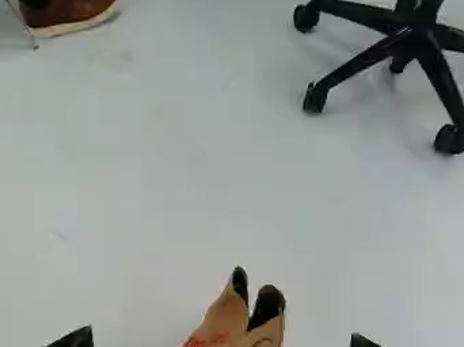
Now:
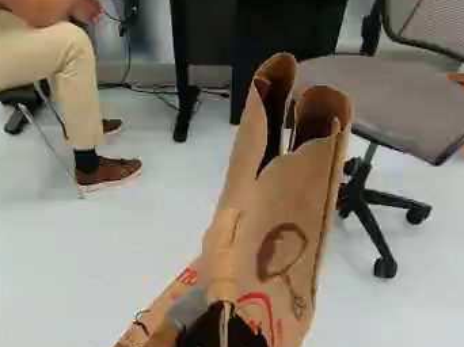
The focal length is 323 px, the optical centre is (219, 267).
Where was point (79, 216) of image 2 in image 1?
[32, 71]
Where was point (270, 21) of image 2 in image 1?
out of view
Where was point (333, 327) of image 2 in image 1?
[377, 216]
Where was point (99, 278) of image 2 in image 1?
[62, 152]
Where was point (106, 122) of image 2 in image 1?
out of view
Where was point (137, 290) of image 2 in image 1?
[113, 167]
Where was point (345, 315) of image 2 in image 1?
[394, 200]
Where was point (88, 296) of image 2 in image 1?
[48, 174]
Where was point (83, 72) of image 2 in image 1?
out of view
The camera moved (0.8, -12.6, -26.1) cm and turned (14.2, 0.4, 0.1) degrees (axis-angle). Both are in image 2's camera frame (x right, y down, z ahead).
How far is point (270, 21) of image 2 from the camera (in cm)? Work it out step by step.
Same point in image 1: out of view, so can't triangulate
Depth by eye ≈ 138.7 cm
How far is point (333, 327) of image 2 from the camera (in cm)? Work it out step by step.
Same point in image 1: (377, 216)
Lens distortion: small
With the camera's turn undone = (377, 216) rotated by (-14.2, -0.4, -0.1) degrees = (373, 296)
Shift in x = 373 - 333 = 40 px
Pixels from centre = 373 - 219 = 154 px
Depth = (focal length × move right - pixels from centre × move ahead) / shift = (323 × 0.8 - 154 × (-26.1)) / 40 = (258.4 - (-4019.4)) / 40 = 4277.8 / 40 = 106.9 cm
